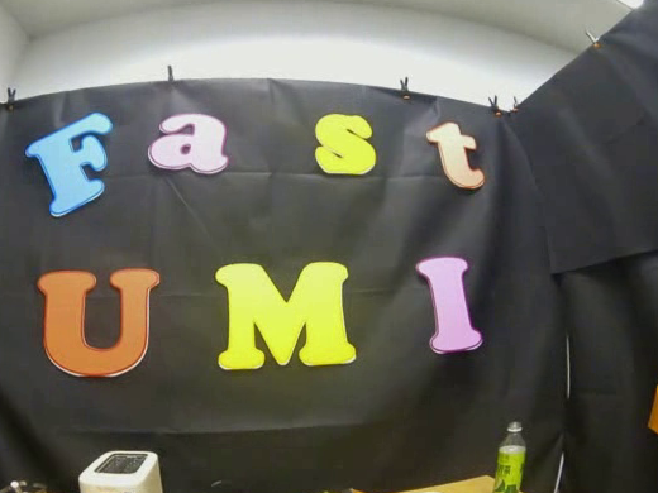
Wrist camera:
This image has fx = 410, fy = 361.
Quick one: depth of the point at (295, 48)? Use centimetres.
142.4 centimetres.
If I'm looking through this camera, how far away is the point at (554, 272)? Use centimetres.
115.1 centimetres.
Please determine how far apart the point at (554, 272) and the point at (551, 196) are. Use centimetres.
27.8 centimetres.
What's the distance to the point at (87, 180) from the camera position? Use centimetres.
94.8 centimetres.
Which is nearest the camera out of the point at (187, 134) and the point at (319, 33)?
The point at (187, 134).
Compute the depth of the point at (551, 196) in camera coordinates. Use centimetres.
119.6 centimetres.
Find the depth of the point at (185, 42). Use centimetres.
152.2 centimetres.
